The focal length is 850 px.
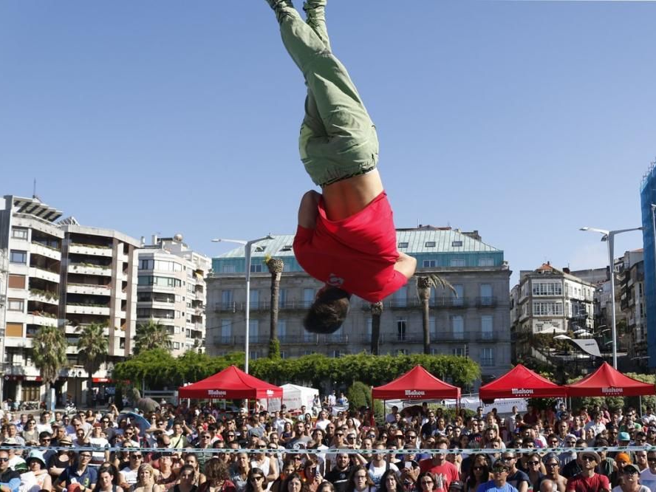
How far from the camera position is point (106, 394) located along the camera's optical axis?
7767 cm

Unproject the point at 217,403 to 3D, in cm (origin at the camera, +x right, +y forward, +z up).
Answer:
(-558, 4320, -798)

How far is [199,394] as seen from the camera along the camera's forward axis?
861 inches

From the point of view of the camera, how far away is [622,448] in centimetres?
883

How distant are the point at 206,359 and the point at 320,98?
52.1 meters

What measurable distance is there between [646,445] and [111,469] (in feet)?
21.6

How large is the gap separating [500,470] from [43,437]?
6654mm

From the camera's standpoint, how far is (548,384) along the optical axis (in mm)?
20395

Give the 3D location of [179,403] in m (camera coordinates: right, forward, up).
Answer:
(-5.42, 31.27, -5.77)

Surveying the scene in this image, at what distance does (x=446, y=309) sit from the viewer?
229 feet

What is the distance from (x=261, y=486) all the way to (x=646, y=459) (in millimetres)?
4672

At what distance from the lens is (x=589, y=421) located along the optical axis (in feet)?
60.1

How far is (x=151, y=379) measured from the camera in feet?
186

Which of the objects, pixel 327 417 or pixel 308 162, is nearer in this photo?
pixel 308 162

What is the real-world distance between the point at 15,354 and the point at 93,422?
186ft

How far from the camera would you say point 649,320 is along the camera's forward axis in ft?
206

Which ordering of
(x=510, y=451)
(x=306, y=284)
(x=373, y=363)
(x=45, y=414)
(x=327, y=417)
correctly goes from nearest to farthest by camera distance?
(x=510, y=451)
(x=45, y=414)
(x=327, y=417)
(x=373, y=363)
(x=306, y=284)

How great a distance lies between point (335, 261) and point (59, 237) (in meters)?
74.5

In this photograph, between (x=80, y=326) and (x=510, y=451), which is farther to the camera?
(x=80, y=326)

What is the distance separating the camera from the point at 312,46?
6753mm

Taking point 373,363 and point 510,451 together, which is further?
point 373,363

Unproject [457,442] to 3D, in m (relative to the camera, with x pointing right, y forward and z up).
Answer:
(2.09, 13.72, -3.18)

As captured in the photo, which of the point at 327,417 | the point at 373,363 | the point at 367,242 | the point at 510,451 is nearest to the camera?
the point at 367,242
